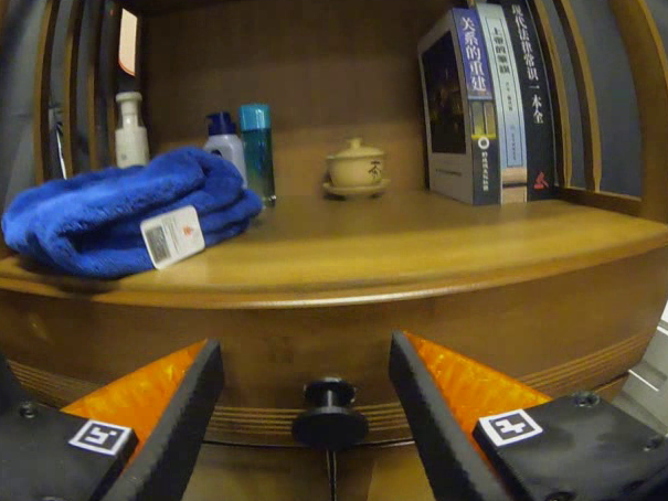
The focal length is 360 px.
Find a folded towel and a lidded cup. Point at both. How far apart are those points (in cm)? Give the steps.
Folded towel: pixel (128, 214), depth ≈ 20.7 cm
Lidded cup: pixel (356, 168), depth ≈ 45.2 cm
Gap across the image ≈ 18.5 cm
Depth gap = 45.2 − 20.7 = 24.5 cm
Total distance = √(gap across the image² + depth gap²) = √(18.5² + 24.5²) = 30.7 cm
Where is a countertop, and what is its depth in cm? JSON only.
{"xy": [426, 242], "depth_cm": 24.3}
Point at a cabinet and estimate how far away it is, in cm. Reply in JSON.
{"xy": [316, 330], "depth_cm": 17.8}
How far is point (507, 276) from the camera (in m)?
0.176
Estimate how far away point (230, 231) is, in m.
0.300
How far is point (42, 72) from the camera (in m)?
0.291
